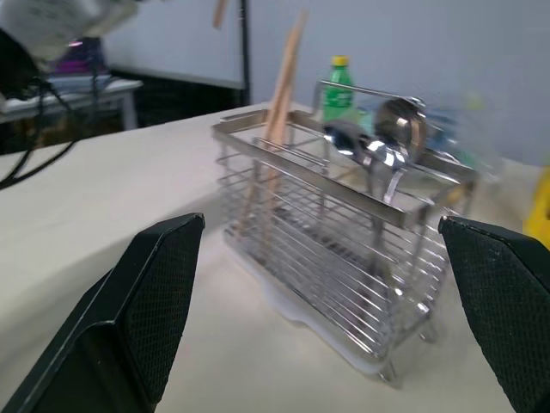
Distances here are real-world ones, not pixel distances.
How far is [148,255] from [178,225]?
0.63 inches

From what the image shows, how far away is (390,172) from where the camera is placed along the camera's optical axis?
0.813 ft

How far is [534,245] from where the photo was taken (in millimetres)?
72

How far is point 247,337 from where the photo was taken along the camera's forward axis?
0.280 metres

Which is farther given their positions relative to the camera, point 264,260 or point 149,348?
point 264,260

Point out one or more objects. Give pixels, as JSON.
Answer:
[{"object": "wire basket", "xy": [344, 258]}]

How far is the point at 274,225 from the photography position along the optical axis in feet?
0.949

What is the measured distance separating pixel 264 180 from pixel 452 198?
0.139m

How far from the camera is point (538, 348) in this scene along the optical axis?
63 mm

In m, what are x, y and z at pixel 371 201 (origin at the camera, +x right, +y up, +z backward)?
(0.056, 0.003, -0.188)

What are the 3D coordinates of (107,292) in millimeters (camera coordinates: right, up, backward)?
(-30, -16, -62)

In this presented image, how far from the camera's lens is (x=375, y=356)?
25.0 centimetres

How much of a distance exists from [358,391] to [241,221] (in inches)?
6.94

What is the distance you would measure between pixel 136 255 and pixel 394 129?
0.210m

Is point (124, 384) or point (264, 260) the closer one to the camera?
point (124, 384)

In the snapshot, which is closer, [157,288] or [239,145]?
[157,288]

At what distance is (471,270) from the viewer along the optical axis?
3.34 inches

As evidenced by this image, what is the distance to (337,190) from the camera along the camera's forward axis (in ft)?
0.660
